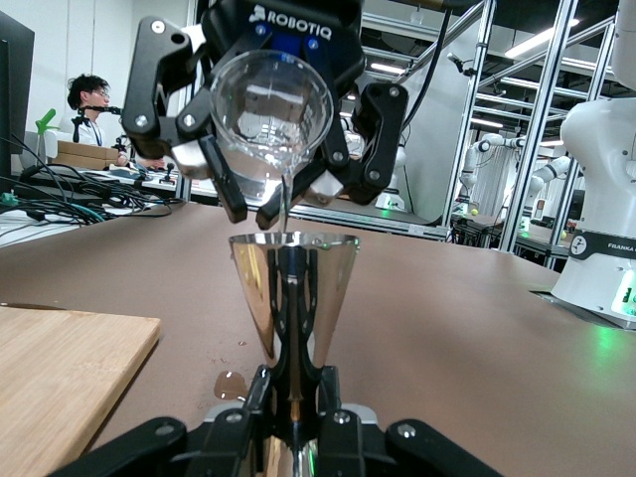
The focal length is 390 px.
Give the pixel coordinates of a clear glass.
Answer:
(270, 109)

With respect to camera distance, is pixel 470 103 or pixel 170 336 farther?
pixel 470 103

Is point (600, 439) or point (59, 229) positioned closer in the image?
point (600, 439)

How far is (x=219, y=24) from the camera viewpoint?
0.214m

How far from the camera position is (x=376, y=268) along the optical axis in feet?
2.672

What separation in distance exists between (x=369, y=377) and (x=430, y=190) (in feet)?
6.790

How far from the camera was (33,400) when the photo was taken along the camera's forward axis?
0.224 m

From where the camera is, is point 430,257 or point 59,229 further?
point 430,257

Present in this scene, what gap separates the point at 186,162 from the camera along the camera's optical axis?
20.2cm

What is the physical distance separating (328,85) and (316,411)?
6.41 inches

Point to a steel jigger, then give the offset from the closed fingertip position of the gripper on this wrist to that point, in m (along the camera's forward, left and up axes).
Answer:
[293,288], offset (-0.040, -0.001, 0.047)

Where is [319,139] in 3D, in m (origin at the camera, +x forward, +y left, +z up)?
(0.191, 0.001, 0.051)

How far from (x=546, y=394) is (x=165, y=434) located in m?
0.391

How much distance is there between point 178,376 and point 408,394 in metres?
0.195

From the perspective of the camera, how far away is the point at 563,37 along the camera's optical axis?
4.120 ft

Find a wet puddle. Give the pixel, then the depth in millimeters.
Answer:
[230, 383], 307 millimeters

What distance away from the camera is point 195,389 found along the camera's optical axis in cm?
29.2

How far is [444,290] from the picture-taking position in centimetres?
72.5

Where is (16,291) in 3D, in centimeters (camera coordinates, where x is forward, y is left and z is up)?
(40.9, 32.7, -5.3)

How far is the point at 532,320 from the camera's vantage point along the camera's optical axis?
2.049 ft
